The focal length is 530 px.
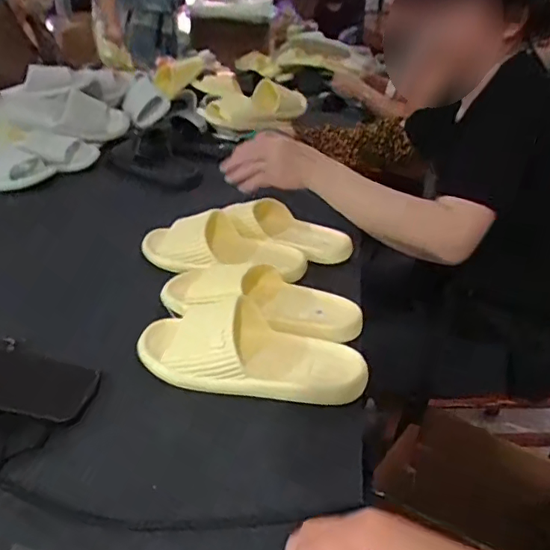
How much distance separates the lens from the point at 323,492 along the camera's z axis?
456 millimetres

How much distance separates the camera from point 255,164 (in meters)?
0.847

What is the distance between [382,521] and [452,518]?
842mm

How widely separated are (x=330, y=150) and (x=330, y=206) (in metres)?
0.471

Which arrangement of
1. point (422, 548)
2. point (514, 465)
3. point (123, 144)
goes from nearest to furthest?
point (422, 548), point (514, 465), point (123, 144)

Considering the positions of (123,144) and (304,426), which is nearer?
(304,426)

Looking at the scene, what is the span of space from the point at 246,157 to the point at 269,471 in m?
0.521

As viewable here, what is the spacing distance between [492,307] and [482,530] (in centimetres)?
42.8

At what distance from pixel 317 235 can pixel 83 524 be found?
0.562 meters

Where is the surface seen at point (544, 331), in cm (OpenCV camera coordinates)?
(54.3, 11.4, 107.7)

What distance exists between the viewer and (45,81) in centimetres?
129.6

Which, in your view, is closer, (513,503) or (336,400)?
(336,400)

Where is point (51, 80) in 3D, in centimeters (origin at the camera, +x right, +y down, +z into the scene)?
(-54.4, -47.5, 130.2)

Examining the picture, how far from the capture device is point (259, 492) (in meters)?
0.453

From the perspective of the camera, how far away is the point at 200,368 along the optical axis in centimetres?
55.6

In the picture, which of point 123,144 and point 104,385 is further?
point 123,144

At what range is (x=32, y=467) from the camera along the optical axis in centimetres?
46.6

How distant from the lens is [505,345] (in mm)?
1119

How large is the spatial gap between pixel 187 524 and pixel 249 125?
127.0cm

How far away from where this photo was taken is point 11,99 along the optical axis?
4.313 feet

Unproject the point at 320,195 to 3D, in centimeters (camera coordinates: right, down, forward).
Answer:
(7.1, -12.5, 83.8)

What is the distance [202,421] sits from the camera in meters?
0.523

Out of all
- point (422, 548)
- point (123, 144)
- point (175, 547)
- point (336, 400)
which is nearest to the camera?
point (422, 548)
